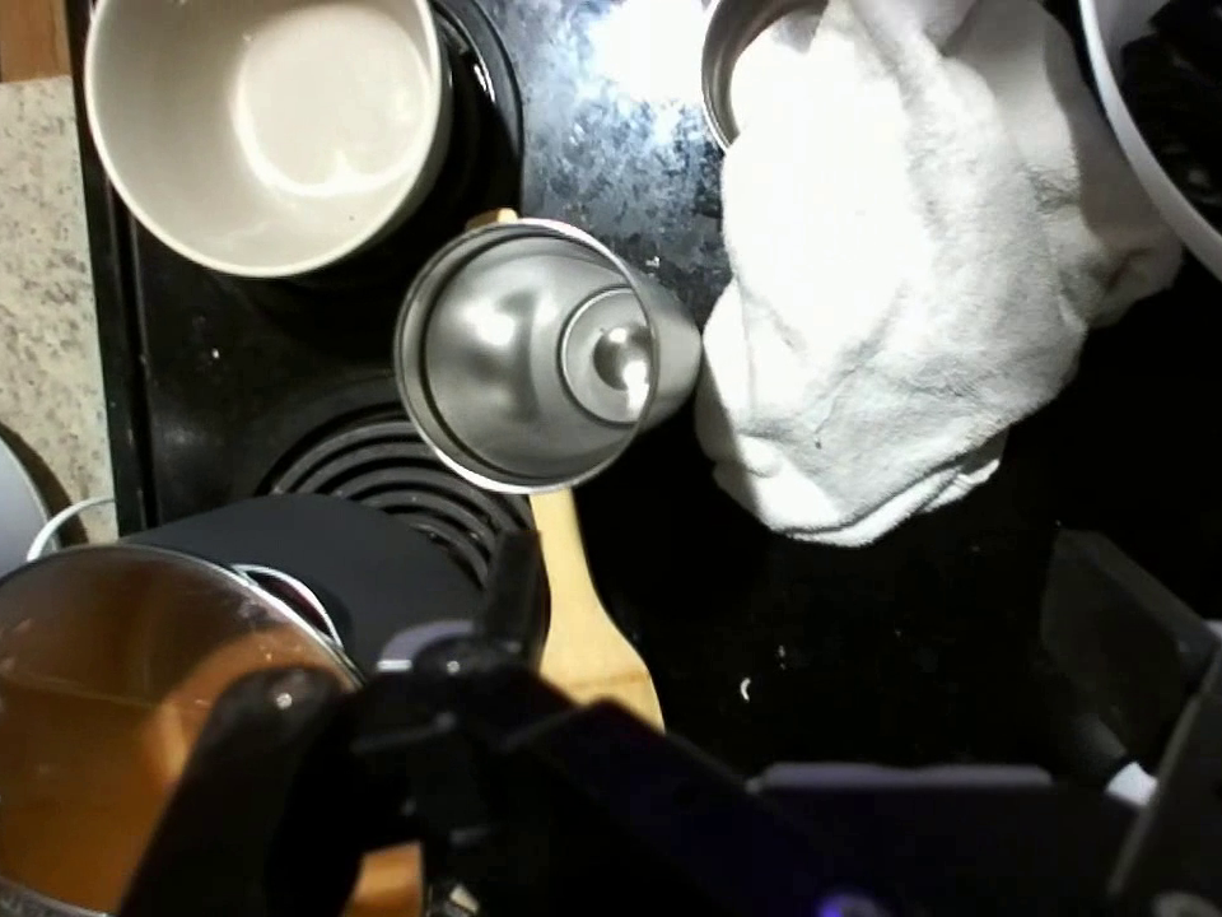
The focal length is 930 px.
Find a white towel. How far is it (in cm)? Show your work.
Pixel: (946, 233)
Edge pixels: (749, 122), (1048, 399)
Size in the image = sqrt((1048 - 749)^2 + (399 - 122)^2) = 408 px
Physical size ≈ 16.8 cm
Distance = focal length * physical size / size in the image = 930 * 16.8 / 408 = 38.3 cm
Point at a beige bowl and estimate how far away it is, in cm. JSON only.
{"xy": [267, 103], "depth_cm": 44.5}
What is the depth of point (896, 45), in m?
0.352
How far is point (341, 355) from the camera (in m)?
0.470
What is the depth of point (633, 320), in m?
0.444
